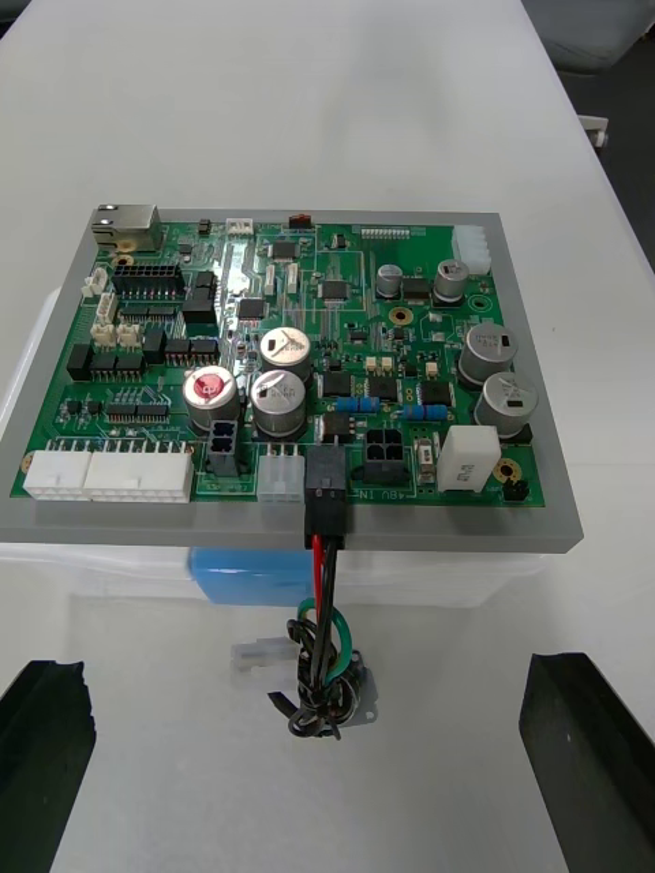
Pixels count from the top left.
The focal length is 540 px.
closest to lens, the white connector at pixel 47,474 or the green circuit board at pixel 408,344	The white connector
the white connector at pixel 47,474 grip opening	18mm
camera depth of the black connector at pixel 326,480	160mm
